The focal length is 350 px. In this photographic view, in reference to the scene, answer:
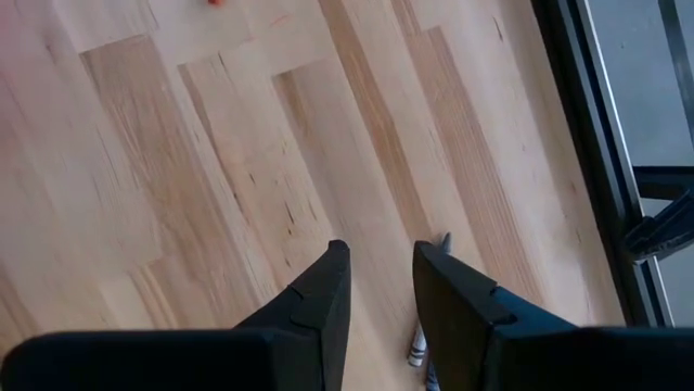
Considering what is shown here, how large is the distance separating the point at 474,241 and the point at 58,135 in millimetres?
257

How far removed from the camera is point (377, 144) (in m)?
0.224

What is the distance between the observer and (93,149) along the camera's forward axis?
190 mm

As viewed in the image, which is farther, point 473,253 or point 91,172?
point 473,253

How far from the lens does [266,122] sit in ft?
0.684

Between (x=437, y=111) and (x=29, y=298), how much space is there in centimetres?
26.0

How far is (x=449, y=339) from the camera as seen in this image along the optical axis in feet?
0.249

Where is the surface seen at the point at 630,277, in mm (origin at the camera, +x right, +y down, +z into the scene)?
(204, 60, 256)

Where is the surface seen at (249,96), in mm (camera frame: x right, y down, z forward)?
(-61, -59, 205)

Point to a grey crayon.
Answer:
(419,345)

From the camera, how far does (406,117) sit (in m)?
0.226

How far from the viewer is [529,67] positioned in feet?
0.796

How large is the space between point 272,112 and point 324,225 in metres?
0.075

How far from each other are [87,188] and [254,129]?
0.315 ft

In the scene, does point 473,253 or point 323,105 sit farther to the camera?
point 473,253

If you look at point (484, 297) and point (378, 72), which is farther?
point (378, 72)

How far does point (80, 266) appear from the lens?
19.3 cm

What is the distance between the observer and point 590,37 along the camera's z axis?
0.753ft
